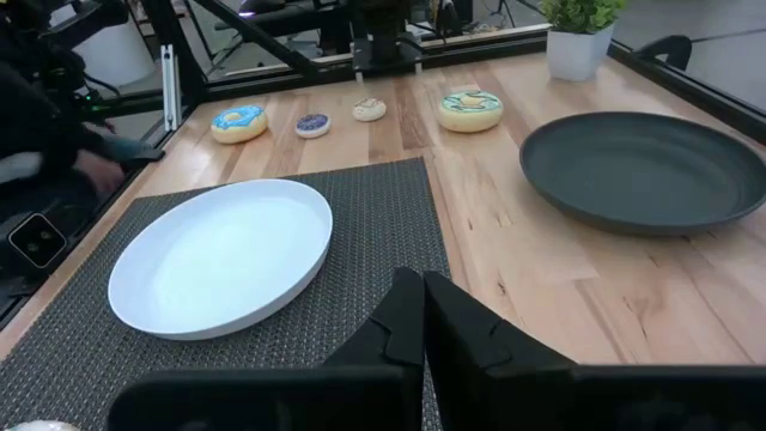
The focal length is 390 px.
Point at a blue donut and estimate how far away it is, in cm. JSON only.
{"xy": [248, 113], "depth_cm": 56.9}
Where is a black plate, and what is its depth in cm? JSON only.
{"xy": [644, 174], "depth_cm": 36.8}
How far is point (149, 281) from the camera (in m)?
0.337
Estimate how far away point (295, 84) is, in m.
0.708
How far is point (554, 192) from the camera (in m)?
0.364
